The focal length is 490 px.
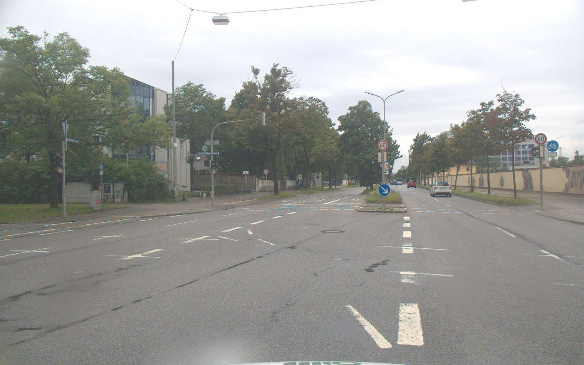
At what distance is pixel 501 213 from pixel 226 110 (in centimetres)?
4142

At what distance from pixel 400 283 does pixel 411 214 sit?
1508 cm

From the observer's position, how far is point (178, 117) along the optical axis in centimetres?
4937

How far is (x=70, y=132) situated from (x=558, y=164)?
121 feet

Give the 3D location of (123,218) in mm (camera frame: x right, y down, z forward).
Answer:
(-9013, 1946, 25497)

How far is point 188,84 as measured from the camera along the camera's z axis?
170 ft

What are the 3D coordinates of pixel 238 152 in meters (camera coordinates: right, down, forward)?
(-8.24, -3.58, 69.04)

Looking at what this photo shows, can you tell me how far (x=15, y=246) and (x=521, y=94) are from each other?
29356 millimetres

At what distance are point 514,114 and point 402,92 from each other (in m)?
20.7

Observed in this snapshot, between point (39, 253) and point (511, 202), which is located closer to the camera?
point (39, 253)

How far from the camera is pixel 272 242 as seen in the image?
12540 millimetres

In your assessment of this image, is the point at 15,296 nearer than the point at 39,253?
Yes

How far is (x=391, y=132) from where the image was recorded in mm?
65730

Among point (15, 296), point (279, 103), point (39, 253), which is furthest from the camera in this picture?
point (279, 103)

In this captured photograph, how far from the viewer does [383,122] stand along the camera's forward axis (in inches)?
2441

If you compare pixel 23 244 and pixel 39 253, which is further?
pixel 23 244

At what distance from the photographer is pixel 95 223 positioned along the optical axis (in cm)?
2290

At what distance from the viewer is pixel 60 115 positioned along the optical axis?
3064 cm

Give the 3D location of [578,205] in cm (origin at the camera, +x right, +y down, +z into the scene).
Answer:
(1519, 135, 2650)

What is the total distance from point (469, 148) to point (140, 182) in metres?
30.4

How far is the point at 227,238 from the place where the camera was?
14.1 metres

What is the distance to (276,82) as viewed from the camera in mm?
50726

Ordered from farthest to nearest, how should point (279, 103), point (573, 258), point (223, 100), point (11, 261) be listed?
point (223, 100) > point (279, 103) > point (11, 261) > point (573, 258)
